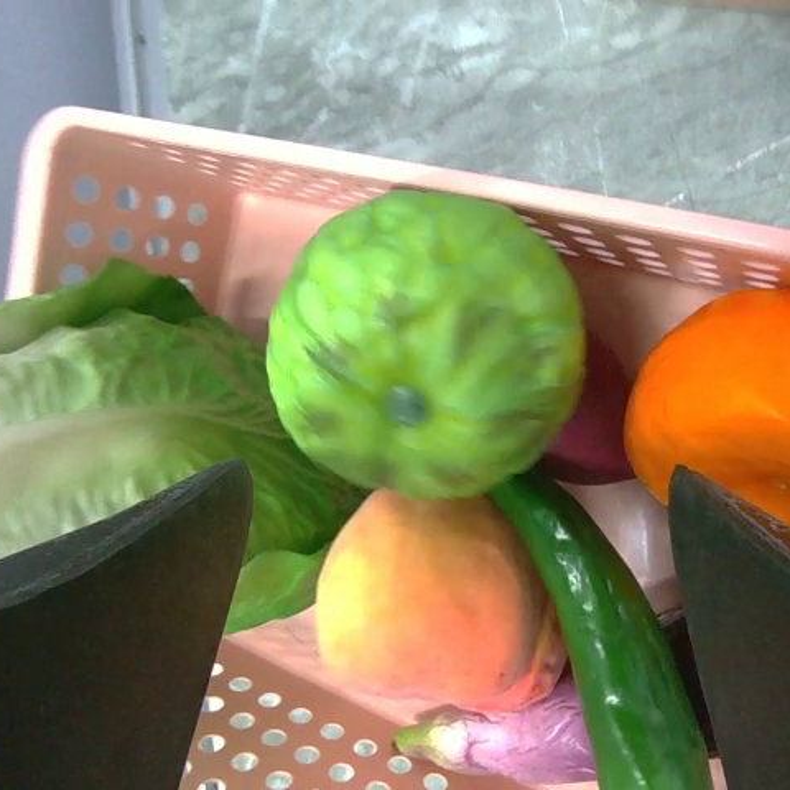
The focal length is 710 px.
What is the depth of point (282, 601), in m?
0.220
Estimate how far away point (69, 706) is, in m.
0.085
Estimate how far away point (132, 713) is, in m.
0.100
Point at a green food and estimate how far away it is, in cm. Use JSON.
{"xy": [637, 711], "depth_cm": 17.8}
